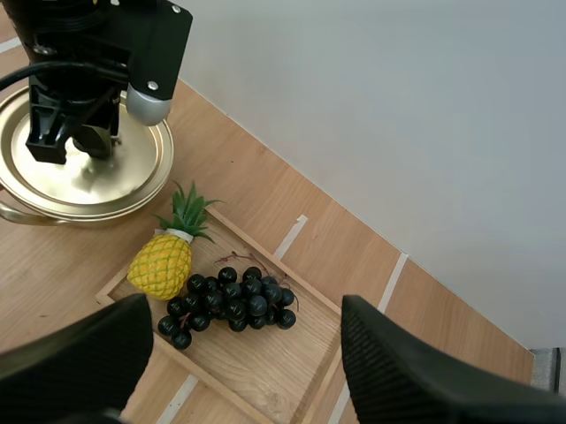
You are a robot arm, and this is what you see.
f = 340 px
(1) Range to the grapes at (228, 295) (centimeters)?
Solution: 35 cm
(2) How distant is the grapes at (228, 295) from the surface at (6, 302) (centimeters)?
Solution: 22 cm
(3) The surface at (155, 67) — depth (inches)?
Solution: 8 in
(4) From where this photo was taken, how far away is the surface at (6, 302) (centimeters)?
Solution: 34 cm
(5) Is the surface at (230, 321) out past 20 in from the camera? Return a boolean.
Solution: false
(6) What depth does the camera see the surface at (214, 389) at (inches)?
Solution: 15 in
